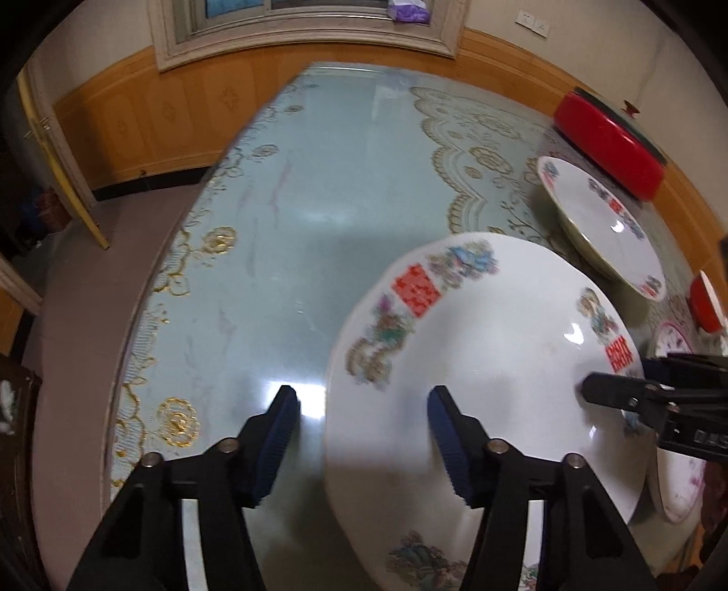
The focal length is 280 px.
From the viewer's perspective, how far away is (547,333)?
0.141 m

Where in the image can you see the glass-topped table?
[295,204]

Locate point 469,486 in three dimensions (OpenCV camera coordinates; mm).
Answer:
(30, 48, 64)

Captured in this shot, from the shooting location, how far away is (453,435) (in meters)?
0.083

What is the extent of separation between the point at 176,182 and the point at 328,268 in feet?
5.999

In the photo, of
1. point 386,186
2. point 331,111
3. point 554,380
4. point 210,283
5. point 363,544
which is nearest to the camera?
point 363,544

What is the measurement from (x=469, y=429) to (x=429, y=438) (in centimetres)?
3.2

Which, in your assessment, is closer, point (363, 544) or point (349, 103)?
point (363, 544)

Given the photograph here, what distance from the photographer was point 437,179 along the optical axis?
224 millimetres

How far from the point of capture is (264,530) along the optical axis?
0.097 m

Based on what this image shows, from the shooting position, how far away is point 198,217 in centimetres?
18.0

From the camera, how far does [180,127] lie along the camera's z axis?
3.346 ft

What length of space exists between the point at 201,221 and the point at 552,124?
0.784 metres

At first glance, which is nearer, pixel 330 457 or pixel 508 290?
pixel 330 457

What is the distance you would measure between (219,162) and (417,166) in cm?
19.2

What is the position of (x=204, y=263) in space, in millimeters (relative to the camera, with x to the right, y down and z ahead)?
(-103, -35, 161)

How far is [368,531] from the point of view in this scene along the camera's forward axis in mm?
75

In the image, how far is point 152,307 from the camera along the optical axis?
14.2 cm
